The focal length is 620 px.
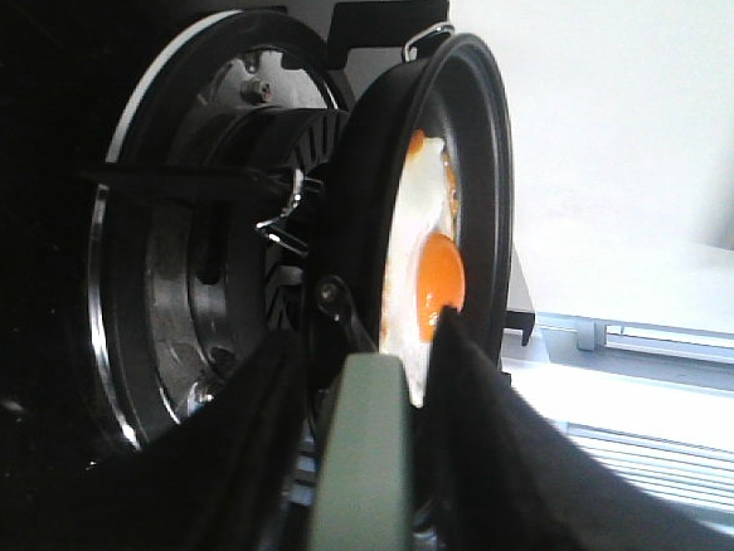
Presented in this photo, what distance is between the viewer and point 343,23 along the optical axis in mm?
248

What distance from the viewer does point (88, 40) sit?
0.536 feet

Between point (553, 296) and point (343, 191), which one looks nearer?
point (343, 191)

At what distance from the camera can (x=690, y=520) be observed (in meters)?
0.062

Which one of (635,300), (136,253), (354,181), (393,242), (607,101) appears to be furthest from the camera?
(635,300)

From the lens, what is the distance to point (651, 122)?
548mm

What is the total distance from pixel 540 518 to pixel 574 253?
0.863 meters

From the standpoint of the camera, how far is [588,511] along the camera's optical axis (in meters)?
0.062

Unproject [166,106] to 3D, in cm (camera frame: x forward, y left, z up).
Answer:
(17.4, 5.6, 4.8)

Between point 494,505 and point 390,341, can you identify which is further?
point 390,341

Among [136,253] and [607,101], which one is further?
[607,101]

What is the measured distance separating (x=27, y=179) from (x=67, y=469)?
81 mm

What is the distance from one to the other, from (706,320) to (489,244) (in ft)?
3.038

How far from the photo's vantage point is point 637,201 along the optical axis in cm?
69.6

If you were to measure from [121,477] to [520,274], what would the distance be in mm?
980

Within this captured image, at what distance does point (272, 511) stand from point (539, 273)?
94.4cm

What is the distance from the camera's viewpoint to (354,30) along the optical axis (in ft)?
0.804

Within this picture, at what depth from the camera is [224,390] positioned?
0.295 feet

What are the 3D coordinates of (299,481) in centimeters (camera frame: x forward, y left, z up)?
(15.0, 1.6, -4.8)

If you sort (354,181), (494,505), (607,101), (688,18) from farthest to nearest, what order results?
(607,101), (688,18), (354,181), (494,505)

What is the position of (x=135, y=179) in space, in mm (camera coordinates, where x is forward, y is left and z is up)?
(141, 52, 22)

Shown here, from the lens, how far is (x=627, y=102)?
0.527 m

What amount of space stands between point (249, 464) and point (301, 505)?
0.047m
